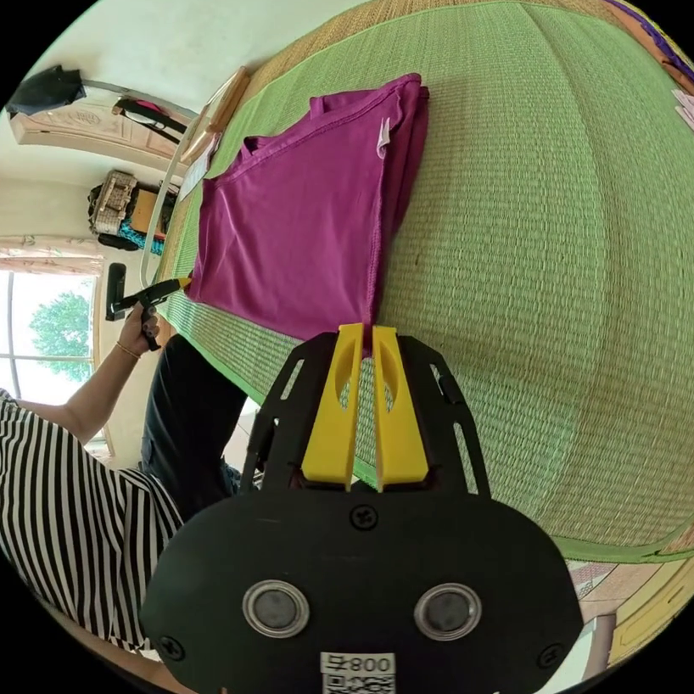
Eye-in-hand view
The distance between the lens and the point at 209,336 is 0.367 metres.
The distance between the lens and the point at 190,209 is 0.557 metres.
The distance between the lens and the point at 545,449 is 0.107 metres.
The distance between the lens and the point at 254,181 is 0.306 metres.
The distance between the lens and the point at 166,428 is 0.380 metres.
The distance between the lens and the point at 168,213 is 1.432 metres.
